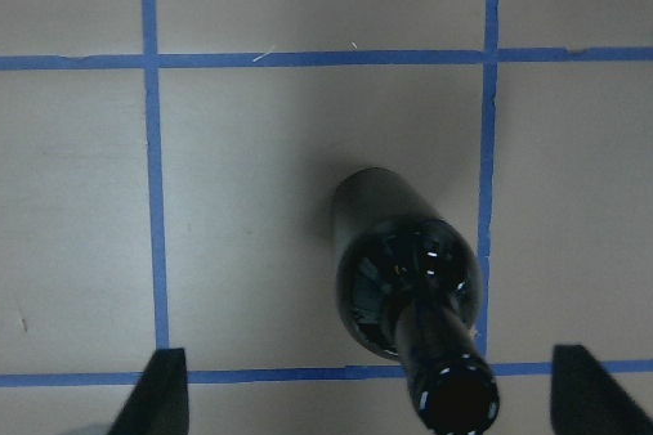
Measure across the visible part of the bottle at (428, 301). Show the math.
Physical size ≈ 6.6 cm
Opposite edges: (342, 315), (479, 294)
Size in the image = √((479 − 342)² + (315 − 294)²) = 139 px
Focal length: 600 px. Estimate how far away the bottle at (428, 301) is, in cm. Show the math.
Depth = focal length × physical size ÷ size in the image = 600 × 6.6 ÷ 139 = 28.5 cm
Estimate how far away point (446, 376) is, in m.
0.196
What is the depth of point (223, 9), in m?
0.417
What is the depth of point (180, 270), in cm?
44.3
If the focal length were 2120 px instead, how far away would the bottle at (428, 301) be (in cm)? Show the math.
Depth = focal length × physical size ÷ size in the image = 2120 × 6.6 ÷ 139 = 100.7 cm
